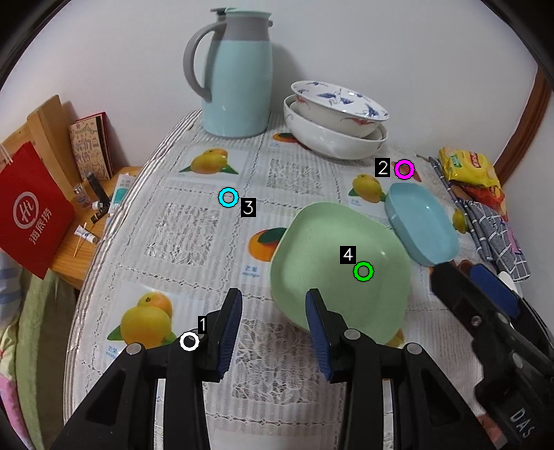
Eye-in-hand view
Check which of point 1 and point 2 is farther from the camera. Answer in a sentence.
It would be point 2.
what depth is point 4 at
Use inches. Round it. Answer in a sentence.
It's roughly 9 in from the lens.
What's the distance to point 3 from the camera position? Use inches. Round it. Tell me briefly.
Estimated at 10 in.
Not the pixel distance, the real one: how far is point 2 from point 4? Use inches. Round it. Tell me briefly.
Somewhere around 12 in.
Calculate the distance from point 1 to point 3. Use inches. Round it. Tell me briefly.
Just about 9 in.
